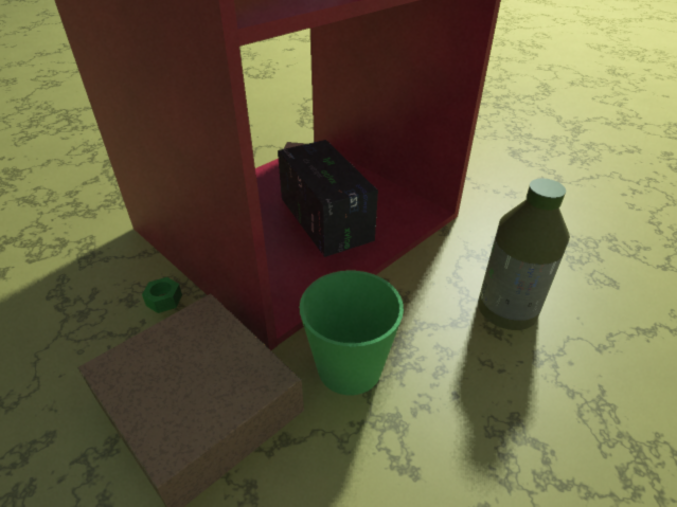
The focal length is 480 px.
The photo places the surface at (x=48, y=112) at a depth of 33.8 inches.
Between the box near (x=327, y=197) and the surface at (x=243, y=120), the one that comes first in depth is the surface at (x=243, y=120).
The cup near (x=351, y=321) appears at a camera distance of 17.7 inches.
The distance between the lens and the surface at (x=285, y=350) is 18.1 inches.
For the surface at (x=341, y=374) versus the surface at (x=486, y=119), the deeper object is the surface at (x=486, y=119).
